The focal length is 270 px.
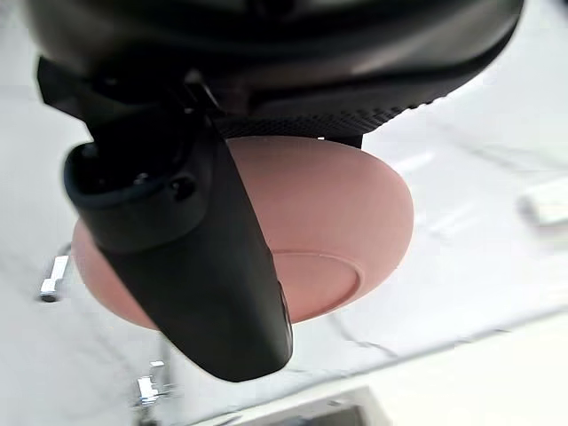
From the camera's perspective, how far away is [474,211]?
0.503 m

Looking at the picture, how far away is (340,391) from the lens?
0.409 meters

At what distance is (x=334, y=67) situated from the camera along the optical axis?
0.045 meters

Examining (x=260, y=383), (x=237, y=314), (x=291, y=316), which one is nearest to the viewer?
(x=237, y=314)

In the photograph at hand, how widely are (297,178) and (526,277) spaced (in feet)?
1.827

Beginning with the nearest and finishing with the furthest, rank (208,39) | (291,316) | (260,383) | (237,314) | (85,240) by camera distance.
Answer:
(208,39)
(237,314)
(85,240)
(291,316)
(260,383)

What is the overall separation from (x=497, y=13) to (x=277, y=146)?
0.059 meters

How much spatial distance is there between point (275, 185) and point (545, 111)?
2.389 ft

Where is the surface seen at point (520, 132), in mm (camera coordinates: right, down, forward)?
(471, -171, 535)

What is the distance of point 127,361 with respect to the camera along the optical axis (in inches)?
20.93

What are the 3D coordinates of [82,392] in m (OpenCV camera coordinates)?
(-0.410, 0.350, 0.527)

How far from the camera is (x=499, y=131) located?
0.543m

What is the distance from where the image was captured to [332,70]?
4.5 cm

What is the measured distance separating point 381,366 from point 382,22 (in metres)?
0.519

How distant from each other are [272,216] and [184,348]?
0.153ft

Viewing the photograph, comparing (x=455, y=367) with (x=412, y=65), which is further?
(x=455, y=367)

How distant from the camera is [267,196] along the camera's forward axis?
0.294ft

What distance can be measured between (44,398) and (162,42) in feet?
2.624

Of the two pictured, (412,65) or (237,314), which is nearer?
(412,65)

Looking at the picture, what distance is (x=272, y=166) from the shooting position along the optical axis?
0.287 feet

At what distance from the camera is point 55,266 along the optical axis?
31.8cm

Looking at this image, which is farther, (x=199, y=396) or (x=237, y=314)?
(x=199, y=396)

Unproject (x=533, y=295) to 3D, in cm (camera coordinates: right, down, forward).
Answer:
(41.3, 13.2, 44.2)
